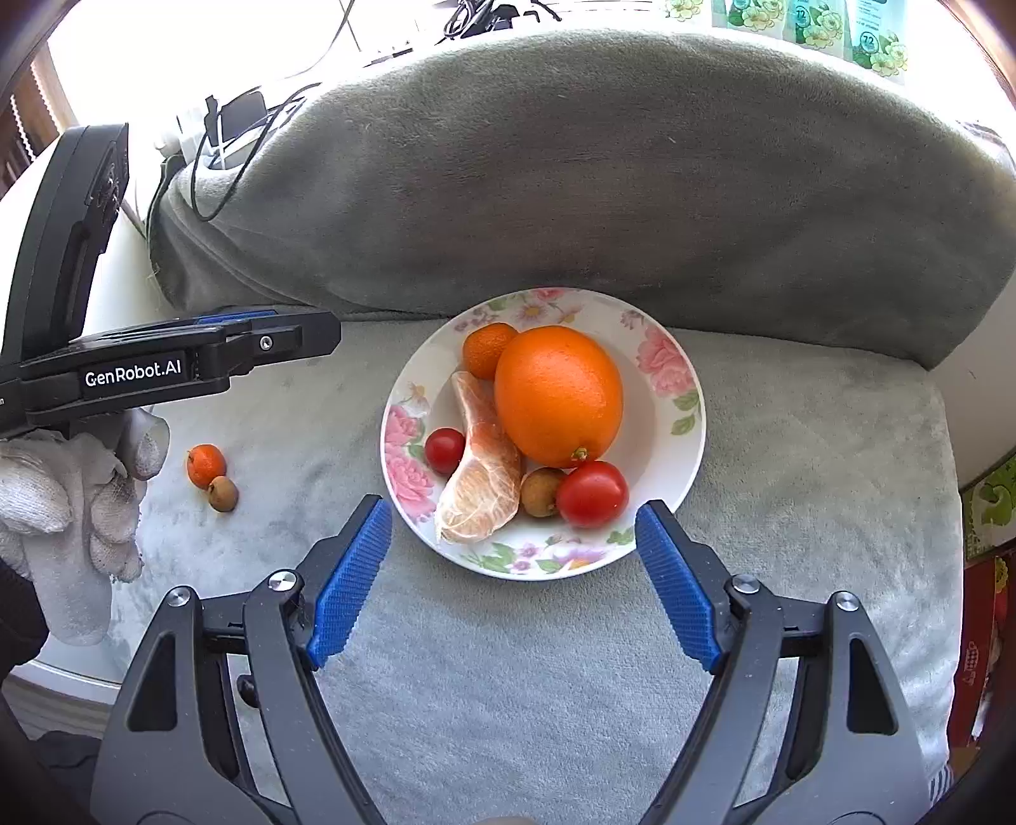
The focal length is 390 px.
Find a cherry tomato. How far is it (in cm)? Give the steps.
Position in the image: (446, 445)
Edge pixels: (435, 471), (452, 428)
Size in the image = sqrt((452 - 435)^2 + (471 - 428)^2) = 46 px
True size: about 2.5 cm
Depth = focal length * true size / size in the image = 390 * 2.5 / 46 = 21.2 cm
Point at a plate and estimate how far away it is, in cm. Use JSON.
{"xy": [658, 448], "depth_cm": 19.1}
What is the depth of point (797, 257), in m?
0.168
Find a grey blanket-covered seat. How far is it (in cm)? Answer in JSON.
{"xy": [749, 187], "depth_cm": 14.6}
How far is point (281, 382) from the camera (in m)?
0.309
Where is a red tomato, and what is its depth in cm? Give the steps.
Position in the image: (594, 491)
Edge pixels: (563, 515), (621, 475)
Size in the image = sqrt((621 - 563)^2 + (515 - 475)^2) = 70 px
True size: about 3.1 cm
Depth = focal length * true size / size in the image = 390 * 3.1 / 70 = 17.3 cm
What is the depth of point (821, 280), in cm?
17.3
